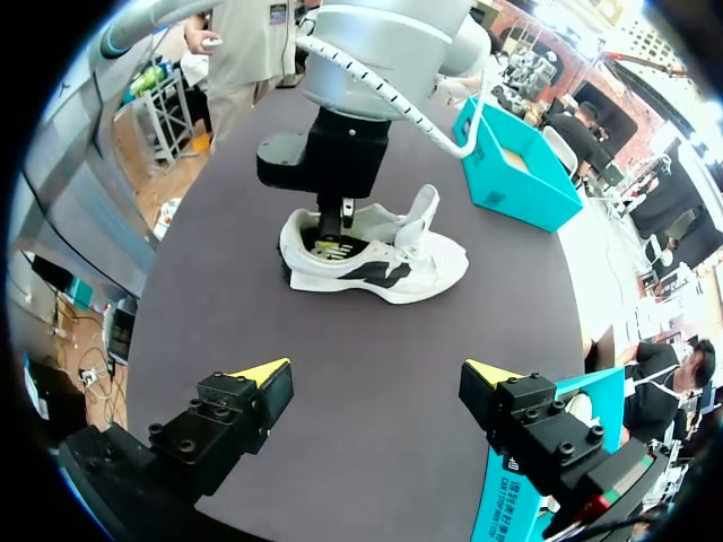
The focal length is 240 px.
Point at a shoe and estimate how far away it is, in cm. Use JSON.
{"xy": [390, 256], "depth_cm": 29.9}
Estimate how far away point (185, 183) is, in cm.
119.3
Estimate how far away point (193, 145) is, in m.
1.328
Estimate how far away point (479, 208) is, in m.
0.505
